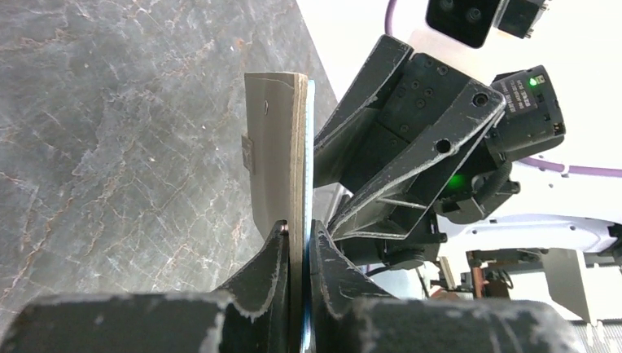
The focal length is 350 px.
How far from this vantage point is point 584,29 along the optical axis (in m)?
0.551

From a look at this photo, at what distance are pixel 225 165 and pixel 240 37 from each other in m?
0.173

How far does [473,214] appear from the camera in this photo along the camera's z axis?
13.01 inches

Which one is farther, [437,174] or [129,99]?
[129,99]

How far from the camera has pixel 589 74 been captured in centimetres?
58.4

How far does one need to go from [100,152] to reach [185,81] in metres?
0.115

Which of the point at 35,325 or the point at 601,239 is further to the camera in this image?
the point at 601,239

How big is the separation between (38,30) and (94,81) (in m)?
0.040

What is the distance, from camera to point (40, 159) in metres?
0.195

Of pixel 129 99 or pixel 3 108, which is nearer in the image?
pixel 3 108

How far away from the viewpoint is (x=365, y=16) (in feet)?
2.069

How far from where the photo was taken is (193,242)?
28.4 cm

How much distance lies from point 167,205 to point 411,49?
8.09 inches

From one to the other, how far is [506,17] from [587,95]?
0.542 metres

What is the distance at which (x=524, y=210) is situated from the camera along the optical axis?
0.384 meters

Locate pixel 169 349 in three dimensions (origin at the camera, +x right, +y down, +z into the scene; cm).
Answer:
(-1.3, 1.6, 3.1)

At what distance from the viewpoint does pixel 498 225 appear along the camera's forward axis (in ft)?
1.409

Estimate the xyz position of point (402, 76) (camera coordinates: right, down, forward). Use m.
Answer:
(0.058, -0.064, 0.227)

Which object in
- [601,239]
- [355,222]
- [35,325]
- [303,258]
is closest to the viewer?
[35,325]

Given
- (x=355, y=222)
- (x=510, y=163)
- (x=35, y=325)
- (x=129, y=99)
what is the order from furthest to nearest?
1. (x=510, y=163)
2. (x=129, y=99)
3. (x=355, y=222)
4. (x=35, y=325)

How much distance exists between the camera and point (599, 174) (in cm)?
35.1

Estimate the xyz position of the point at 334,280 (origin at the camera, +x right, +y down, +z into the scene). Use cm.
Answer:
(0.6, 2.5, 8.4)

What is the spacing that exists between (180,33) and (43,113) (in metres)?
0.161
